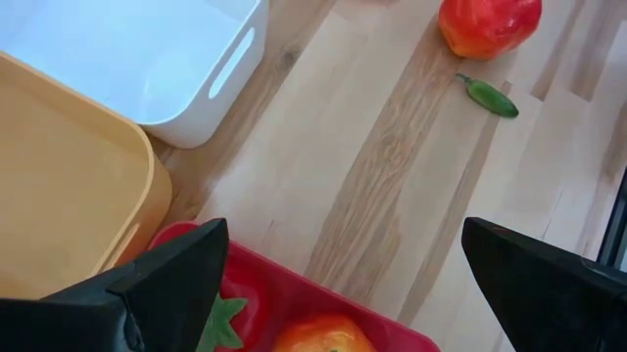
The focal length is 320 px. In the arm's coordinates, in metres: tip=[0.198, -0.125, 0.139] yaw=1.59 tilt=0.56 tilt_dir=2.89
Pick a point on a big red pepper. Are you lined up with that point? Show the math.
Big red pepper: at (489, 24)
Going straight down, the gripper lands at: (299, 238)
Gap right in the picture ≈ 0.144 m
Gap up in the picture ≈ 0.166 m
Picture right, in the arm's axes = (cos(yaw), sin(yaw)) = (cos(1.59), sin(1.59)) = (-0.019, 1.000)
Picture up, in the arm's axes = (-sin(yaw), cos(yaw)) = (-1.000, -0.019)
Move = gap right × picture right + gap up × picture up = 0.144 × (-0.019, 1.000) + 0.166 × (-1.000, -0.019) = (-0.169, 0.141) m
New position = tip + move = (0.198, -0.125) + (-0.169, 0.141) = (0.029, 0.016) m
Length of the move = √((-0.169)² + 0.141²) = 0.220 m
Lined up (within 0.02 m)? 0.220 ≥ 0.02, so no
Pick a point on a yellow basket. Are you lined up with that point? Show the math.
Yellow basket: at (69, 186)
Going straight down, the gripper lands at: (299, 238)
Gap right in the picture ≈ -0.175 m
Gap up in the picture ≈ 0.038 m
Picture right, in the arm's axes = (cos(yaw), sin(yaw)) = (cos(1.59), sin(1.59)) = (-0.019, 1.000)
Picture up, in the arm's axes = (-sin(yaw), cos(yaw)) = (-1.000, -0.019)
Move = gap right × picture right + gap up × picture up = -0.175 × (-0.019, 1.000) + 0.038 × (-1.000, -0.019) = (-0.035, -0.176) m
New position = tip + move = (0.198, -0.125) + (-0.035, -0.176) = (0.163, -0.301) m
Length of the move = √((-0.035)² + (-0.176)²) = 0.179 m
Lined up (within 0.02 m)? 0.179 ≥ 0.02, so no
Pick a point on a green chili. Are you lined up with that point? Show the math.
Green chili: at (490, 97)
Going straight down, the gripper lands at: (299, 238)
Gap right in the picture ≈ 0.173 m
Gap up in the picture ≈ 0.127 m
Picture right, in the arm's axes = (cos(yaw), sin(yaw)) = (cos(1.59), sin(1.59)) = (-0.019, 1.000)
Picture up, in the arm's axes = (-sin(yaw), cos(yaw)) = (-1.000, -0.019)
Move = gap right × picture right + gap up × picture up = 0.173 × (-0.019, 1.000) + 0.127 × (-1.000, -0.019) = (-0.130, 0.171) m
New position = tip + move = (0.198, -0.125) + (-0.130, 0.171) = (0.068, 0.046) m
Length of the move = √((-0.130)² + 0.171²) = 0.215 m
Lined up (within 0.02 m)? 0.215 ≥ 0.02, so no
